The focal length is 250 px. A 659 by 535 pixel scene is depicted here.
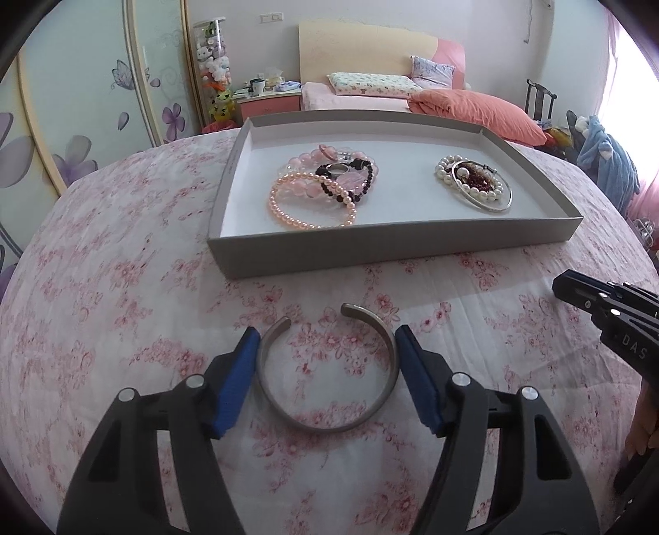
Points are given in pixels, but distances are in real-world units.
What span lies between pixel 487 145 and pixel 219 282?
0.37 meters

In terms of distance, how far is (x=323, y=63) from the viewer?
1.52 meters

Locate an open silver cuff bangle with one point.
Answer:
(329, 419)

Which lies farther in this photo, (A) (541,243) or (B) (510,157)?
(B) (510,157)

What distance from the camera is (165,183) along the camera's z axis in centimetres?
22.5

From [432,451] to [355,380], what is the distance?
5.4cm

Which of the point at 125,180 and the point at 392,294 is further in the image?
the point at 125,180

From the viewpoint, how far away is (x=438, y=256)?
0.16 meters

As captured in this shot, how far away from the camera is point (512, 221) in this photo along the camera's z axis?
0.452ft

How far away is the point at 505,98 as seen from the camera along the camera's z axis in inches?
70.60

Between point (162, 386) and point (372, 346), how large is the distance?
0.12m

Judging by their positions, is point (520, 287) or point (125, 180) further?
point (125, 180)

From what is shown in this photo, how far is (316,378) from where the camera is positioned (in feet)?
0.37

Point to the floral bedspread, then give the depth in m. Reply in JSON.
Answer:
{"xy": [123, 288], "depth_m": 0.140}

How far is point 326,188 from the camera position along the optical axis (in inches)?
7.14

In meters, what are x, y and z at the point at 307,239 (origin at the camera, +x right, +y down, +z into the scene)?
(-0.011, -0.015, 0.128)

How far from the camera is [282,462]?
8.6cm

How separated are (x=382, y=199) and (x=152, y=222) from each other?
0.20 meters

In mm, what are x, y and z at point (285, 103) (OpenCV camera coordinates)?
(-310, -1189, 1529)
